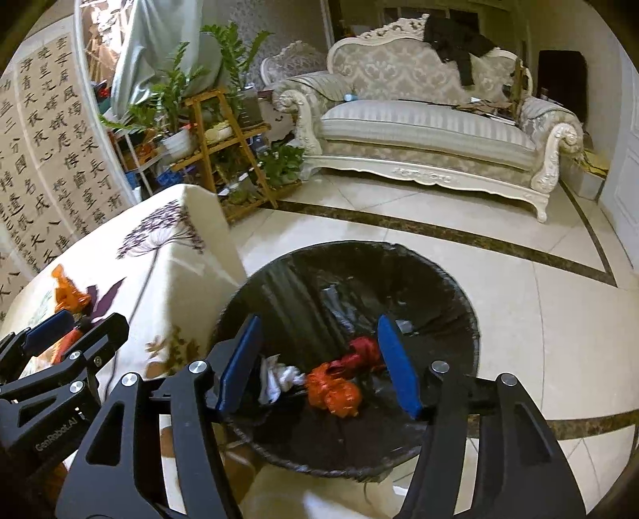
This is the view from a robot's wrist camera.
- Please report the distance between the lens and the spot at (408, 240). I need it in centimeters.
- 108.5 cm
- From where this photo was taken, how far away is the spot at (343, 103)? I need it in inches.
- 51.9 in
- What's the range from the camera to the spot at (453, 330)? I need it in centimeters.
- 22.2 cm
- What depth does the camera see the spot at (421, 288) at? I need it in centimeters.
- 28.2 cm
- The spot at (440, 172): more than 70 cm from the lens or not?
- yes
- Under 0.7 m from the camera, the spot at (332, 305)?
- yes
